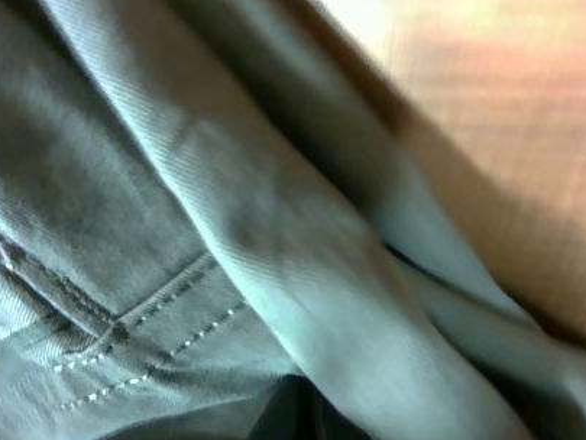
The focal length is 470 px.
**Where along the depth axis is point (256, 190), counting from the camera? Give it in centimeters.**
7.6 cm.

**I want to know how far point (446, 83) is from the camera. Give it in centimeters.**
The depth is 6.2 cm.

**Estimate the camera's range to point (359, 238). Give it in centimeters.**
7.5 cm, roughly.

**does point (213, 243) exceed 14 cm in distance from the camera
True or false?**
false

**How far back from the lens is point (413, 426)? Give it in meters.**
Its depth is about 0.074 m.

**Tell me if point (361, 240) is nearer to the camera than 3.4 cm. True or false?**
false

